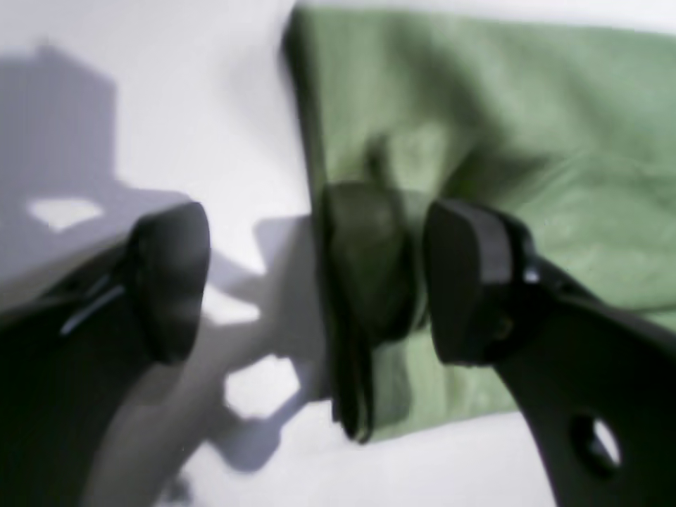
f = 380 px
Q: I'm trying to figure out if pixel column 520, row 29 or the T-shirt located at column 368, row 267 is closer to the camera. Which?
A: The T-shirt located at column 368, row 267.
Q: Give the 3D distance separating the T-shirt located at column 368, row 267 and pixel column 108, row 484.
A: 11.2 cm.
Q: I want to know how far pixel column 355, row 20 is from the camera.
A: 13.7 cm.
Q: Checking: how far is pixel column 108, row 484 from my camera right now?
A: 12.3 cm.
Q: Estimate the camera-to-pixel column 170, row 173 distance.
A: 12.6 cm.
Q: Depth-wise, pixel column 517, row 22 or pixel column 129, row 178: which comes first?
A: Pixel column 129, row 178.
